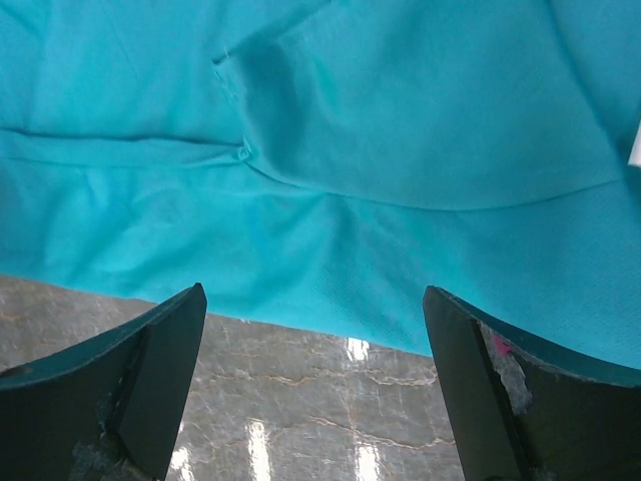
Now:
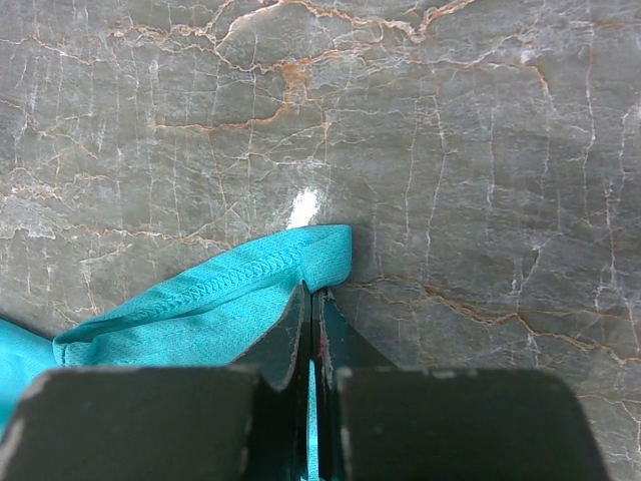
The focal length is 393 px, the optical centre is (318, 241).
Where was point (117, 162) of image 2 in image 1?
out of view
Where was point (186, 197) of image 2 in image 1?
out of view
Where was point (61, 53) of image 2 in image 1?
out of view
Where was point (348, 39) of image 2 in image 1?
out of view
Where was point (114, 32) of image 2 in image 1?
out of view
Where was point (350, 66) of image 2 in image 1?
out of view
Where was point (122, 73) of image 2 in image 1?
out of view
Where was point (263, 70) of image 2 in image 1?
out of view
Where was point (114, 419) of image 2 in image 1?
on the gripper
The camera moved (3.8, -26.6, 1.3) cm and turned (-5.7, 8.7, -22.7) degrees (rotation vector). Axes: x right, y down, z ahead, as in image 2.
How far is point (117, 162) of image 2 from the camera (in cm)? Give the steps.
In image 1: out of view, so can't triangulate
Depth by eye ≈ 18.0 cm
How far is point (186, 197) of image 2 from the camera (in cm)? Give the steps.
In image 1: out of view, so can't triangulate
Depth by eye ≈ 16.9 cm
